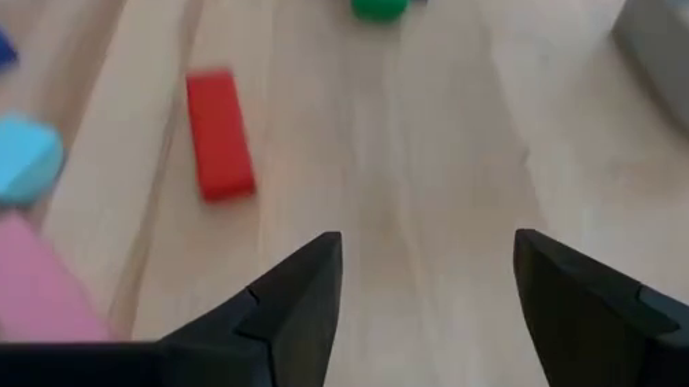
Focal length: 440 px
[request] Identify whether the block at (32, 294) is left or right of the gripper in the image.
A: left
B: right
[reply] A: left
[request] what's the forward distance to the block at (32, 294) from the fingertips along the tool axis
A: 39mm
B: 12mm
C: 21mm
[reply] A: 39mm
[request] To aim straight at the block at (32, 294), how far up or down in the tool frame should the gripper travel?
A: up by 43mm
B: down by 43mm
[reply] B: down by 43mm
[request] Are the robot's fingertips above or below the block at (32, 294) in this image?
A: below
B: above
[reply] B: above
